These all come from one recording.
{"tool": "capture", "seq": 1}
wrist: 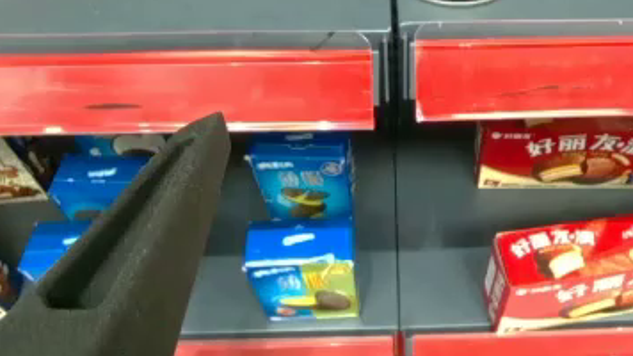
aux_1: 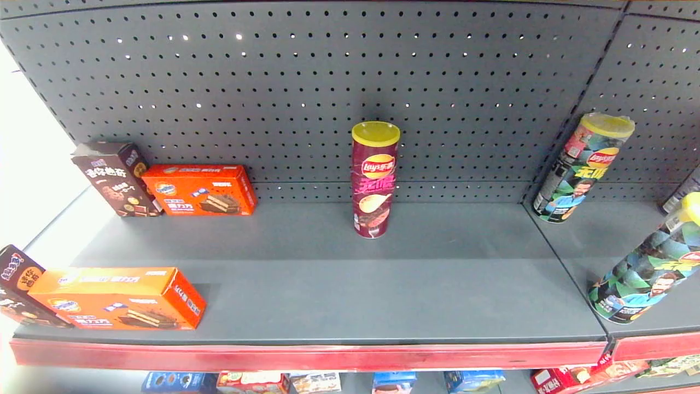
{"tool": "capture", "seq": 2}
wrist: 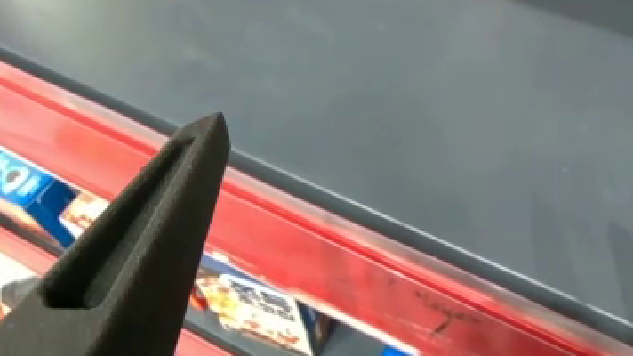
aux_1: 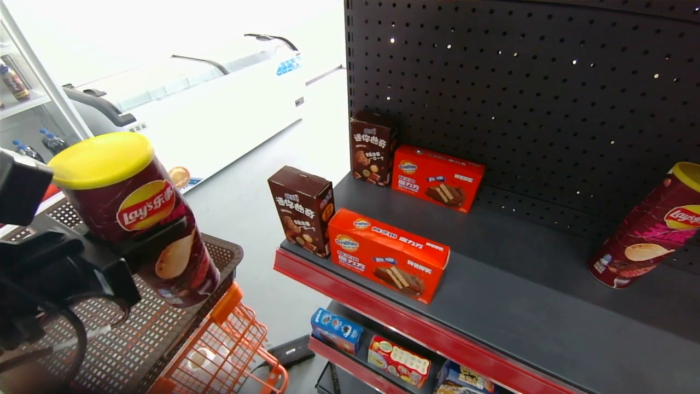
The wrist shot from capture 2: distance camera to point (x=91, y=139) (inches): 11.3
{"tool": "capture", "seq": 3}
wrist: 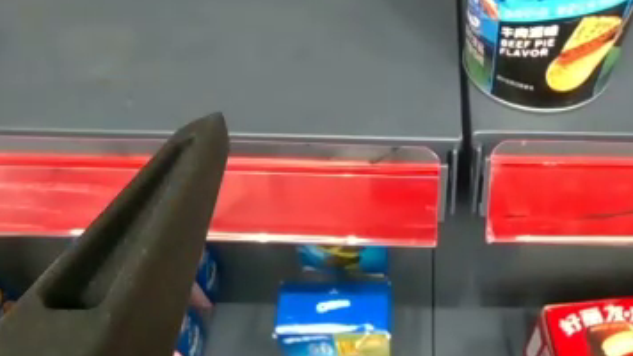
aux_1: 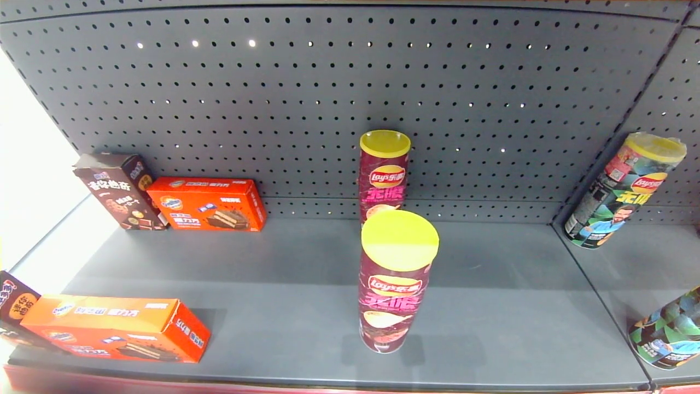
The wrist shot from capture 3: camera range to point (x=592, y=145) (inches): 8.5
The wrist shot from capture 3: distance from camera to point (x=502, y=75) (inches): 8.8
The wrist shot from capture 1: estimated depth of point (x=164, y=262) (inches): 3.8
